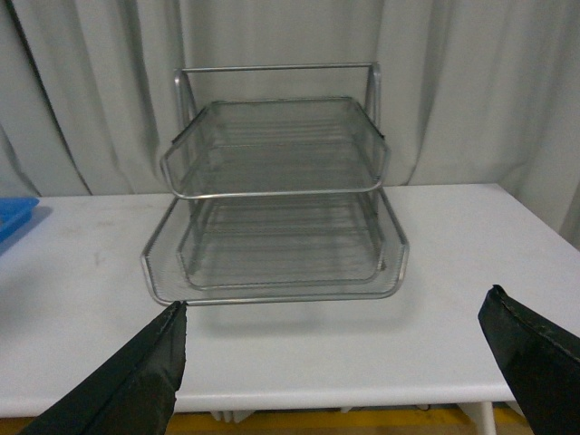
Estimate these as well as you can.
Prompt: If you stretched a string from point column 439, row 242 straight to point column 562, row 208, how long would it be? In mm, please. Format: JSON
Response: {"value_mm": 298}

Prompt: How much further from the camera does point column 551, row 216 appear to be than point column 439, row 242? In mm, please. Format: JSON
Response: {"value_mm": 112}

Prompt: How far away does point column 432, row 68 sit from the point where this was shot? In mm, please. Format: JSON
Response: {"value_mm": 617}

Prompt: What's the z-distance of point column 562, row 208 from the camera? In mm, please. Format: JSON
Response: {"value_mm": 684}

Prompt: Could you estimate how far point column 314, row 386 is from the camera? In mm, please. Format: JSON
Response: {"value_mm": 373}

